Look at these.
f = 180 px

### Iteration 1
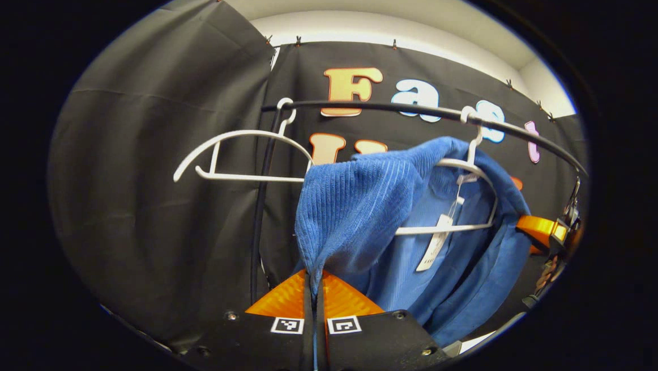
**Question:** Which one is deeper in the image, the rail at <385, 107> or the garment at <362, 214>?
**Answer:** The rail

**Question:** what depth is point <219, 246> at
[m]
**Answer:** 0.694 meters

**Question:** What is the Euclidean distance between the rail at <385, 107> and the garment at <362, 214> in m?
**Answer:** 0.217 meters


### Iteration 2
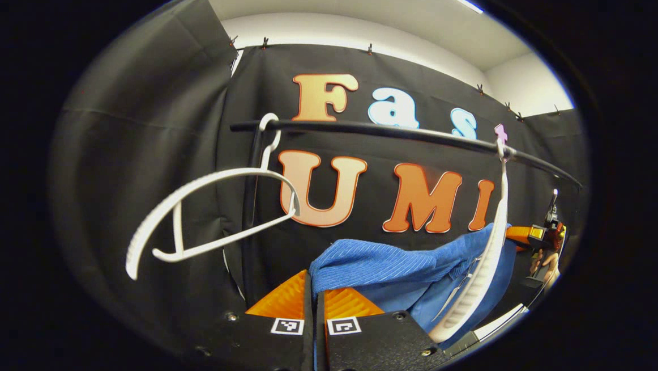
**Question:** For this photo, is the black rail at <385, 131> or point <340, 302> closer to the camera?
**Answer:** Point <340, 302>

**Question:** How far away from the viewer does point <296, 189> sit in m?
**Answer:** 0.669 meters

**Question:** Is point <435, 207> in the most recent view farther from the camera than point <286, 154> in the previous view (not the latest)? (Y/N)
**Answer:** N

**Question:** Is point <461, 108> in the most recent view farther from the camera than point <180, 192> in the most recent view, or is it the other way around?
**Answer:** Point <461, 108> in the most recent view


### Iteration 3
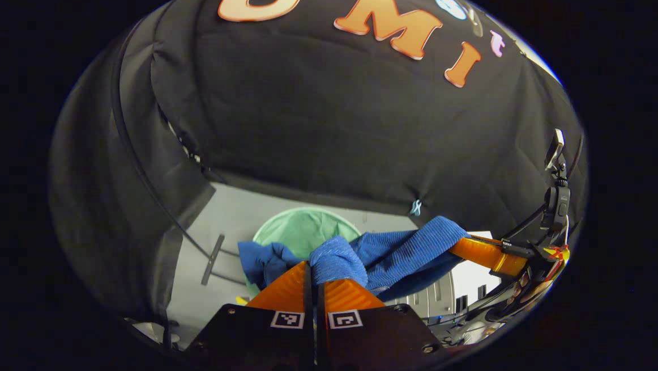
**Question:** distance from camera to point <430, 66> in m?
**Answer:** 0.475 meters


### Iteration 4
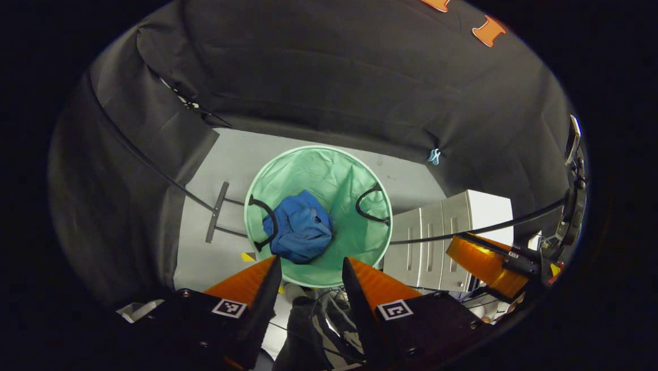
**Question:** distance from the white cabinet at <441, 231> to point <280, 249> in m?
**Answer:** 0.607 meters

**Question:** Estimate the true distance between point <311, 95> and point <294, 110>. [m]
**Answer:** 0.132 meters

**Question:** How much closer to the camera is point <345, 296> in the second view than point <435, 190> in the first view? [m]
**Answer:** 0.108 meters


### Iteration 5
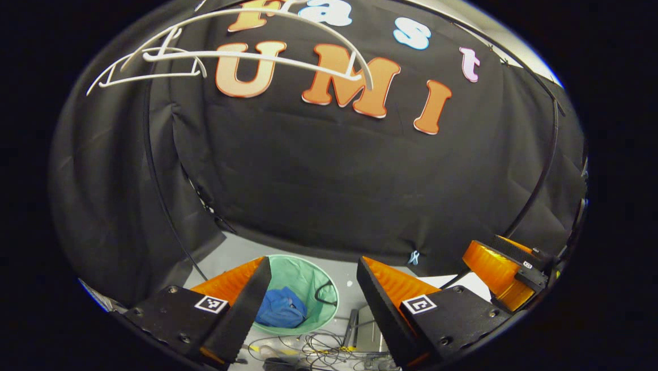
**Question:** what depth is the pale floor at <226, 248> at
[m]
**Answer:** 1.000 meters

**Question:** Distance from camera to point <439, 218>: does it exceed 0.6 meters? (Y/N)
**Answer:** Y

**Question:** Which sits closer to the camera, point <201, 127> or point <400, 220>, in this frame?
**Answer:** Point <201, 127>

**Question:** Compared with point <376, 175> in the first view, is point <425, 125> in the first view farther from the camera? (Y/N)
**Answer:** Y

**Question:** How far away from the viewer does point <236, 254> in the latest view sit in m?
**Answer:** 0.984 meters

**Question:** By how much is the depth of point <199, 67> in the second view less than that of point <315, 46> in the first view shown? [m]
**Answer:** 0.301 meters

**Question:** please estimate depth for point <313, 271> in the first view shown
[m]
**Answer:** 0.115 meters

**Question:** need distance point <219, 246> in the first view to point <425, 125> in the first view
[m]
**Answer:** 1.104 meters

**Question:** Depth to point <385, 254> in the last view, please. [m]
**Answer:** 1.238 meters

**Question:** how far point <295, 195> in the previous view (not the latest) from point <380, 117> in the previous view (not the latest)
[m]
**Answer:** 0.591 meters

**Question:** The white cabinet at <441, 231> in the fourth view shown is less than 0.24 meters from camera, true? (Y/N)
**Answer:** N

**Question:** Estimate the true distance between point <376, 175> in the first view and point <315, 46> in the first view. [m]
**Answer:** 1.025 meters

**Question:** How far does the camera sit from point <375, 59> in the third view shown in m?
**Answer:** 0.474 meters

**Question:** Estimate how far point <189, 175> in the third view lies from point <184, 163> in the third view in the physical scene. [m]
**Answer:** 0.080 meters

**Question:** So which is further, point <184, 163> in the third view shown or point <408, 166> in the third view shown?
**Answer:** Point <408, 166> in the third view shown

